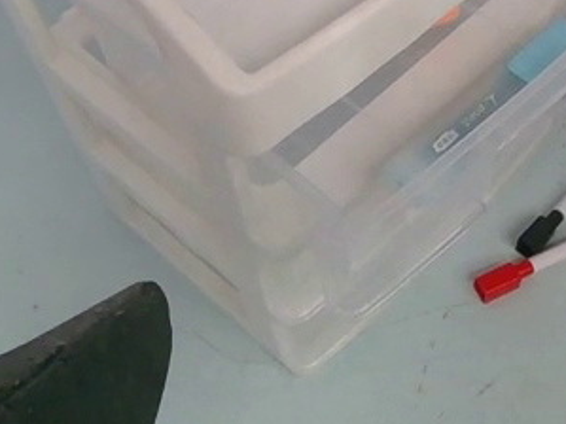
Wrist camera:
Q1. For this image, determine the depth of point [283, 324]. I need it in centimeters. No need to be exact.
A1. 39 centimeters

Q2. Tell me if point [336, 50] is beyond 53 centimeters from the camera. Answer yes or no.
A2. No

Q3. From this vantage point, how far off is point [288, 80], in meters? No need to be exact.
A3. 0.26 meters

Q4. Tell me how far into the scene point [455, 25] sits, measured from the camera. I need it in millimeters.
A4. 380 millimeters

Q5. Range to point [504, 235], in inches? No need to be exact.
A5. 19 inches

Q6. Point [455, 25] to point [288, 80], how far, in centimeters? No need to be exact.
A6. 15 centimeters

